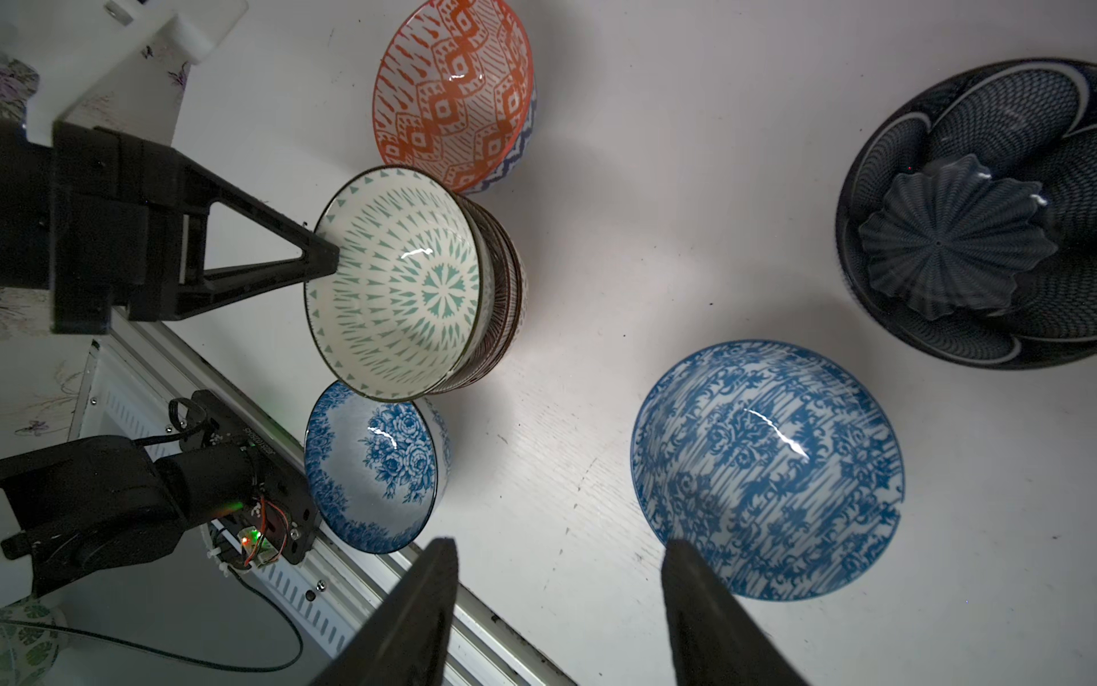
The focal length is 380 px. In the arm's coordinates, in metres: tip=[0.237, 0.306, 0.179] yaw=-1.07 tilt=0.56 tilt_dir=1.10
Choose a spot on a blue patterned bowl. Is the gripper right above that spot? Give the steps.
Blue patterned bowl: pixel (767, 461)
Spot straight below the gripper: (624, 442)
Offset right in the image ≈ 0.075 m
Offset up in the image ≈ -0.014 m
Image right, in the arm's axes = (cos(yaw), sin(yaw)) = (cos(-1.07), sin(-1.07)) = (0.480, -0.877)
Image up, in the arm's axes = (-sin(yaw), cos(yaw)) = (0.877, 0.480)
Move = offset right * image right + offset up * image up = 0.075 * (0.480, -0.877) + (-0.014) * (0.877, 0.480) = (0.024, -0.072) m
Goal = tip + move = (0.237, 0.306) + (0.024, -0.072) = (0.261, 0.234) m
Length of the move = sqrt(0.024^2 + (-0.072)^2) = 0.076 m
Lined up (within 0.02 m)? 0.076 >= 0.02, so no
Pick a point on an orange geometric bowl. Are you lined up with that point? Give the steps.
Orange geometric bowl: pixel (455, 91)
Spot straight below the gripper: (624, 442)
Offset right in the image ≈ -0.133 m
Offset up in the image ≈ 0.220 m
Image right, in the arm's axes = (cos(yaw), sin(yaw)) = (cos(-1.07), sin(-1.07)) = (0.480, -0.877)
Image up, in the arm's axes = (-sin(yaw), cos(yaw)) = (0.877, 0.480)
Move = offset right * image right + offset up * image up = -0.133 * (0.480, -0.877) + 0.220 * (0.877, 0.480) = (0.129, 0.222) m
Goal = tip + move = (0.237, 0.306) + (0.129, 0.222) = (0.366, 0.528) m
Length of the move = sqrt(0.129^2 + 0.222^2) = 0.257 m
Lined up (within 0.02 m)? 0.257 >= 0.02, so no
